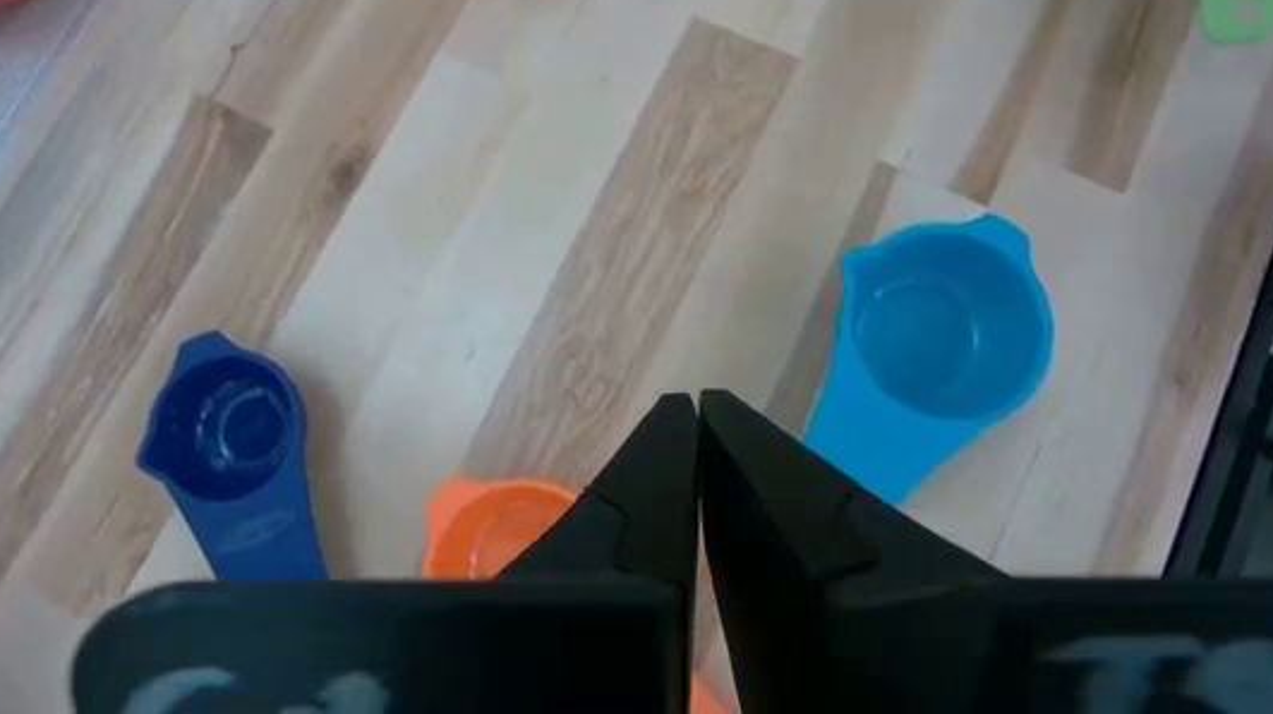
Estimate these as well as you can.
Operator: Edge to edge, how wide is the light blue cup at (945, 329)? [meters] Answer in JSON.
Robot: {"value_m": 0.065}
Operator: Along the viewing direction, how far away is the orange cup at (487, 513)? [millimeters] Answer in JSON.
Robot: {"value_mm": 253}
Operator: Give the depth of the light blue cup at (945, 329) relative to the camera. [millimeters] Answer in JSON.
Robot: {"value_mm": 277}
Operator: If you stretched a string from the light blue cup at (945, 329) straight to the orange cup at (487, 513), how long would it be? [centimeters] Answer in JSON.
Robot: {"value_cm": 17.2}
